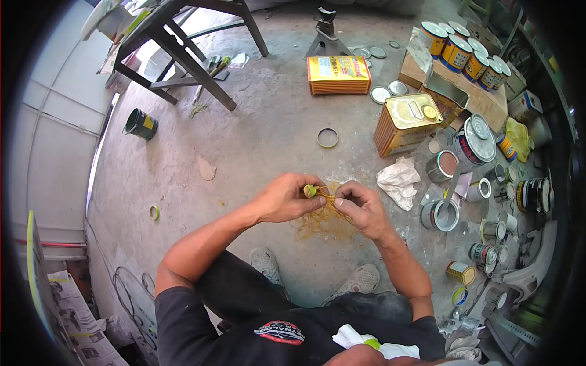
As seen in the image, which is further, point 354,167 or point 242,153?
point 242,153

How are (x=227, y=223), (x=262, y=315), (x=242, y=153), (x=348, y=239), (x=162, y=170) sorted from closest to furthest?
(x=227, y=223), (x=262, y=315), (x=348, y=239), (x=242, y=153), (x=162, y=170)

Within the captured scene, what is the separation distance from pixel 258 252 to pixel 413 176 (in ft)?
2.073

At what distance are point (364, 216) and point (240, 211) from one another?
0.640ft

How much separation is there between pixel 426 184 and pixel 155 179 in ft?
4.684

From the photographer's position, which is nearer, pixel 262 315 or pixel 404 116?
pixel 262 315

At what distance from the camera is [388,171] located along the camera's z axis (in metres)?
0.589

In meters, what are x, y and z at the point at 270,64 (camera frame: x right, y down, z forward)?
(-0.148, -0.658, 0.848)

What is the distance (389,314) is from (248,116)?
87.9 centimetres

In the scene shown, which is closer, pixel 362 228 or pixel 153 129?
pixel 362 228

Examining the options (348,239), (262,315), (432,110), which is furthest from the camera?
(348,239)

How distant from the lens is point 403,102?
43.1 cm

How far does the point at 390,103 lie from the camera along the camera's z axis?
0.438 meters

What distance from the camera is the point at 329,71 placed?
0.645m

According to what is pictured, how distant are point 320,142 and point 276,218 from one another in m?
0.506

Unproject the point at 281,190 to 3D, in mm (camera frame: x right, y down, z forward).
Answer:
(-24, 6, 282)

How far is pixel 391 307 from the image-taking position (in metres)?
0.236

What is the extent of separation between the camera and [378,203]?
0.292 m

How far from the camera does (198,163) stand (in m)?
0.840

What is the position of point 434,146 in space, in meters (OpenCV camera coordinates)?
(0.553, -0.164, 0.594)

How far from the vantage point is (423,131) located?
1.477 feet

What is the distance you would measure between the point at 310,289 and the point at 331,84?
0.813m

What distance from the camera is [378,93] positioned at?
705 millimetres
